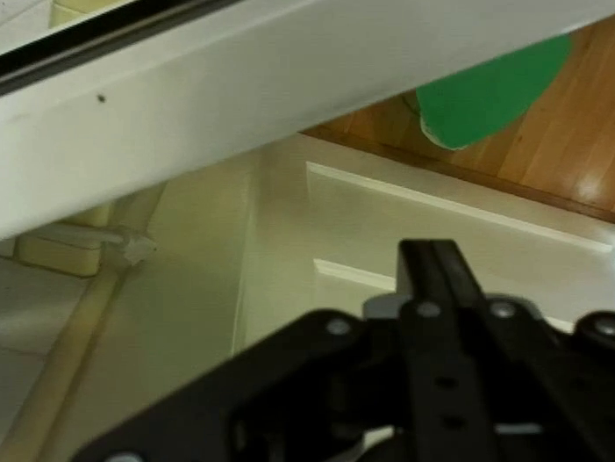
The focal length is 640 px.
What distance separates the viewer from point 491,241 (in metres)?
1.218

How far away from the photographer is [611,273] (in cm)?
129.9

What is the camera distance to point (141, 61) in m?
0.141

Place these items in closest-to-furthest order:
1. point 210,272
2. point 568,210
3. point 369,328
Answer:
point 369,328
point 210,272
point 568,210

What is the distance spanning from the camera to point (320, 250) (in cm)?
92.7

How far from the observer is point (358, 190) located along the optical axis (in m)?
1.192

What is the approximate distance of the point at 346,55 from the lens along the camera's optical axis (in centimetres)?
14.1

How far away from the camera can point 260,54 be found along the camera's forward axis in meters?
0.140

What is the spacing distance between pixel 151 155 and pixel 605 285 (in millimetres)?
1248

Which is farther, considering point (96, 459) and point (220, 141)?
point (220, 141)

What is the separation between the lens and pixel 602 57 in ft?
4.352

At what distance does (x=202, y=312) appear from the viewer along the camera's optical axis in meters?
0.471

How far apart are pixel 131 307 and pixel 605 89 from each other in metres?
1.239

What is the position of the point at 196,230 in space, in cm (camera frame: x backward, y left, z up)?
(-58.7, 10.2, 0.1)

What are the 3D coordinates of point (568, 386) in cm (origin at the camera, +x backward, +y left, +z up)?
(-9.7, -3.9, -2.3)

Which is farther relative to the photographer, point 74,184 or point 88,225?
point 88,225

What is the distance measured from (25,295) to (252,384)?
0.357 meters

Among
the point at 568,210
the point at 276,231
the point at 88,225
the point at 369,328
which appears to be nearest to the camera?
the point at 369,328

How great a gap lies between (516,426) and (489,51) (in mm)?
83

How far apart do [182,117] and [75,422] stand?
10.13 inches

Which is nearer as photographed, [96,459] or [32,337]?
[96,459]

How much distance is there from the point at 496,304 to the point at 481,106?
3.346 feet

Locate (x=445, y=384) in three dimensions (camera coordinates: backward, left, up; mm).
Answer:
(-97, -21, -23)
